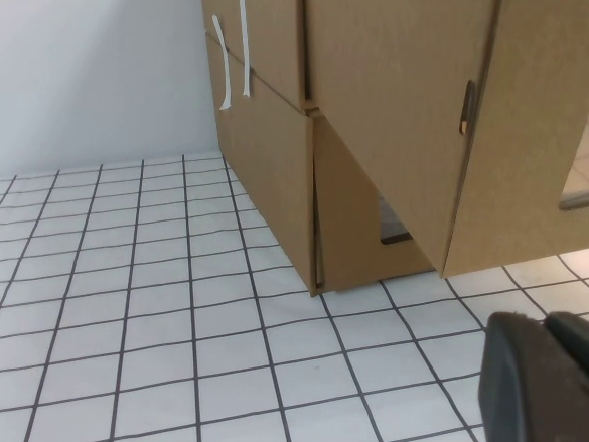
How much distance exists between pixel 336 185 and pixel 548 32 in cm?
21.8

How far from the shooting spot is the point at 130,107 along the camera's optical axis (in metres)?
0.680

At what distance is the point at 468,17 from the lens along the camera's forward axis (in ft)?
0.614

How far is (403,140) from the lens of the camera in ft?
0.822

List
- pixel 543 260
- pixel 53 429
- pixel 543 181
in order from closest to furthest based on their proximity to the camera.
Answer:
1. pixel 543 181
2. pixel 53 429
3. pixel 543 260

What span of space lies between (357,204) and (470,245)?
17.8 cm

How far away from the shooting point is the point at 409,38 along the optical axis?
22.7 centimetres

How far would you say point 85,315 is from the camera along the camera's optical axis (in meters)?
0.433

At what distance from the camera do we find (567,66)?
192mm

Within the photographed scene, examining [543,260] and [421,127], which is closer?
[421,127]

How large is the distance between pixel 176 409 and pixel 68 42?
1.445 feet

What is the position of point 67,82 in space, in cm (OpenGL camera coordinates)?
(-23.9, 14.7, -65.3)

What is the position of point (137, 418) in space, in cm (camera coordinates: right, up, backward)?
(-8.8, -11.1, -34.3)

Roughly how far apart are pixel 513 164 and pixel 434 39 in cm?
5.1

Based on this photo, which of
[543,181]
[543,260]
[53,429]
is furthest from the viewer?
[543,260]

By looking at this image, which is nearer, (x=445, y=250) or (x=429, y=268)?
(x=445, y=250)

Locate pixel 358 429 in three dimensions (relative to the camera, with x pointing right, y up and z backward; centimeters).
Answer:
(3.5, -11.2, -32.8)

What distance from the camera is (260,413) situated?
1.120 feet

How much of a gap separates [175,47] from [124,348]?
1.233 feet

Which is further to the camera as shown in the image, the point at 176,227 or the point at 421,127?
the point at 176,227

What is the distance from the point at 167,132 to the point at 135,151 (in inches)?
1.71

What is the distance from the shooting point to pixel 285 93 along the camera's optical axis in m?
0.394

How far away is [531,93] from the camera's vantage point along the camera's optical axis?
7.67 inches
